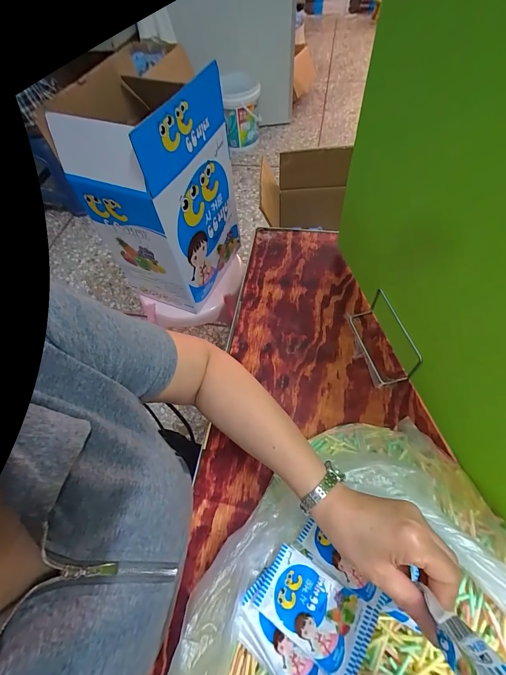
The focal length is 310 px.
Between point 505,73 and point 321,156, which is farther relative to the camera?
point 321,156

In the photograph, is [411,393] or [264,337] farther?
[264,337]

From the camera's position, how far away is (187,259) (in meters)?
0.76

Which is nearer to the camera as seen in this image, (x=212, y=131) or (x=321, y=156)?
(x=212, y=131)

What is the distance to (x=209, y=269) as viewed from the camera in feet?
2.86

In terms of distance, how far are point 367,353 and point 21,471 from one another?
52.3cm

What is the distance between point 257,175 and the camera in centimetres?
196.5

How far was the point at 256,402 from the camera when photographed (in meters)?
0.35

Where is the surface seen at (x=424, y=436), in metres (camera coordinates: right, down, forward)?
(0.261, 0.151, 0.473)

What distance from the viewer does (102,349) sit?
0.843 feet

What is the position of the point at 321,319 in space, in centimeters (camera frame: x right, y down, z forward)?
(13.6, -3.6, 62.2)

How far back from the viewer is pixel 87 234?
1.86 meters

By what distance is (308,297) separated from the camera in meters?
0.65

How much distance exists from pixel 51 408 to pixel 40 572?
0.10 metres

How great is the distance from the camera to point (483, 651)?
201 mm

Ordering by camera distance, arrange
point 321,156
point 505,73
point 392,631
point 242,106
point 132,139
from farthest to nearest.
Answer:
point 242,106, point 321,156, point 132,139, point 392,631, point 505,73

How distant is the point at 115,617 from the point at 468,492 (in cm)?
43.6

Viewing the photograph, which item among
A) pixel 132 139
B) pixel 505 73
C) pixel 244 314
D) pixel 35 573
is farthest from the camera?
pixel 244 314

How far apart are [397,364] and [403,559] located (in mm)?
362

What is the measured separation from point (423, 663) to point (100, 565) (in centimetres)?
32.8

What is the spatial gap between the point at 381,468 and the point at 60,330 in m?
0.38

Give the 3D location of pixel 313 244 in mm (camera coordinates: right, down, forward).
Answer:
(143, -218, 730)

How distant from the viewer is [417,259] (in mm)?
600
